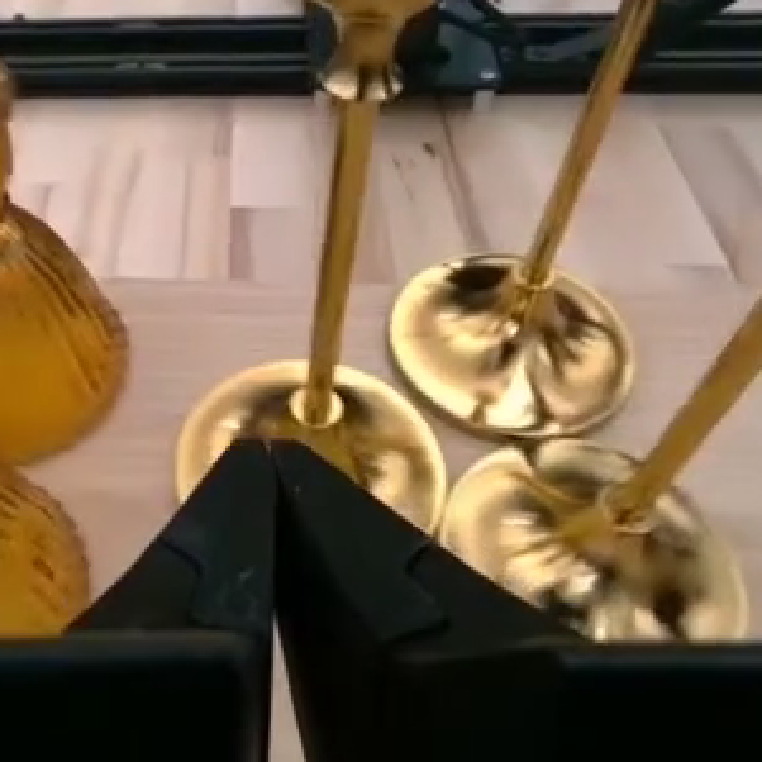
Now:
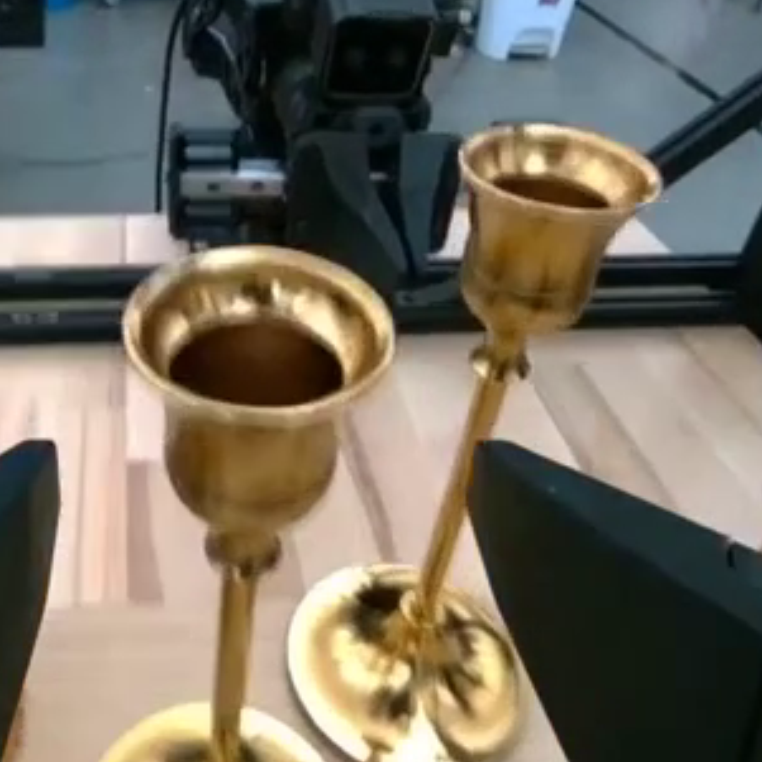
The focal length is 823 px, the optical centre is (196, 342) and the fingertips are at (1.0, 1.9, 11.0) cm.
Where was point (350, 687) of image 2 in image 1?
[454, 354]
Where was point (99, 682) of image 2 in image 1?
[198, 339]
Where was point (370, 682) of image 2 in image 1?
[478, 345]
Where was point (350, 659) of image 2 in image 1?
[454, 332]
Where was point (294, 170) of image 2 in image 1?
out of view
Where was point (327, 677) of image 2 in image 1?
[429, 350]
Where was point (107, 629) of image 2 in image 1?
[207, 296]
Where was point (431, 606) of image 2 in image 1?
[543, 272]
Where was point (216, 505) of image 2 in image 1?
out of view
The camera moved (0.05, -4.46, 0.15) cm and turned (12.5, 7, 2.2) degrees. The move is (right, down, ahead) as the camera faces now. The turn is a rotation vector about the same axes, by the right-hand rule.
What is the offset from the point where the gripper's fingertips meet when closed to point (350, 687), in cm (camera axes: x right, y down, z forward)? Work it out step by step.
In image 1: (454, 354)
Lens distortion: small
Without the rotation = (454, 354) rotated by (-12.5, -7, -2.2) degrees = (356, 526)
Parallax in y = 526 - 687 = -161 px
Pixels from centre = 526 - 342 = 184 px
Depth = (focal length * move down - pixels from centre * move ahead) / parallax = (823 * (-4.46) - 184 * 0.15) / (-161) = (-3670.58 - 27.6) / (-161) = -3698.18 / (-161) = 23.0 cm
Right of the camera = (x - centre x) * depth / focal length = (350 - 196) * 23.0 / 823 = 4.3 cm
Down from the camera = (y - centre y) * depth / focal length = (687 - 342) * 23.0 / 823 = 9.6 cm
From the fingertips = (right, down, depth) - fingertips = (4.3, 9.6, 23.0) - (1.0, 1.9, 11.0) = (3.3, 7.7, 12.0) cm
Between the fingers? no
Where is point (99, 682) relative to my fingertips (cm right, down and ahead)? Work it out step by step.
In image 1: (198, 339)
Lens distortion: small
Without the rotation = (198, 339) rotated by (-12.5, -7, -2.2) degrees = (99, 524)
Parallax in y = 524 - 682 = -158 px
Pixels from centre = 524 - 342 = 182 px
Depth = (focal length * move down - pixels from centre * move ahead) / parallax = (823 * (-4.46) - 182 * 0.15) / (-158) = (-3670.58 - 27.3) / (-158) = -3697.88 / (-158) = 23.4 cm
Right of the camera = (x - centre x) * depth / focal length = (99 - 196) * 23.4 / 823 = -2.8 cm
Down from the camera = (y - centre y) * depth / focal length = (682 - 342) * 23.4 / 823 = 9.7 cm
From the fingertips = (right, down, depth) - fingertips = (-2.8, 9.7, 23.4) - (1.0, 1.9, 11.0) = (-3.8, 7.8, 12.4) cm
Between the fingers? no
